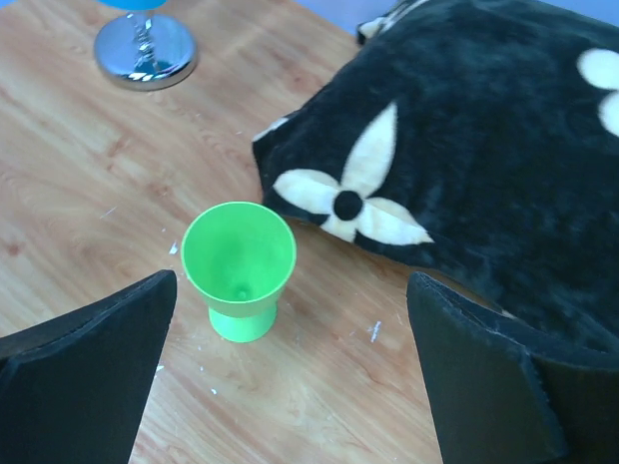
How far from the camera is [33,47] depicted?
0.560m

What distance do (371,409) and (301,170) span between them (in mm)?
260

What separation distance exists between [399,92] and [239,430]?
1.171 feet

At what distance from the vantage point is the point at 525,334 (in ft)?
0.283

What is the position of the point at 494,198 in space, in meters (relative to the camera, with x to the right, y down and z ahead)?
(0.154, -0.028, 0.322)

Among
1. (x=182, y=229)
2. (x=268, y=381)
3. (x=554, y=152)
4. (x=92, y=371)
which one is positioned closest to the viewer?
(x=92, y=371)

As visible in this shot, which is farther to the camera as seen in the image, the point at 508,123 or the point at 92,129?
the point at 92,129

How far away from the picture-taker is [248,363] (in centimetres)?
41.1

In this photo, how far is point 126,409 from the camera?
109 mm

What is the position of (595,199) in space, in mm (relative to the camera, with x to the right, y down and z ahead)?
(219, -25, 295)

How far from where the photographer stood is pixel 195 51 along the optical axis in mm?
588

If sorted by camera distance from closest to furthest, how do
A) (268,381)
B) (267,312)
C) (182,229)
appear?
1. (268,381)
2. (267,312)
3. (182,229)

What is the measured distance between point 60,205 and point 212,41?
0.346 m

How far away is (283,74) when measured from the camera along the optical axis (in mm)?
606

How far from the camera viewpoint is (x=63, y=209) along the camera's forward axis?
18.00 inches

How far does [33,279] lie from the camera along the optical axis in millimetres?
417

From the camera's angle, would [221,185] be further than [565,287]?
Yes

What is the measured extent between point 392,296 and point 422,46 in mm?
274

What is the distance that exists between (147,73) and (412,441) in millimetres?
576

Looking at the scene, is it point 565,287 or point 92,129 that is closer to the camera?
point 565,287

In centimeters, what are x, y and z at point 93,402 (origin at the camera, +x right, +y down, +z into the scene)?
(-5.2, 4.1, 9.2)

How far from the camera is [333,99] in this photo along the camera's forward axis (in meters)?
0.376

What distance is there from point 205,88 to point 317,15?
264mm
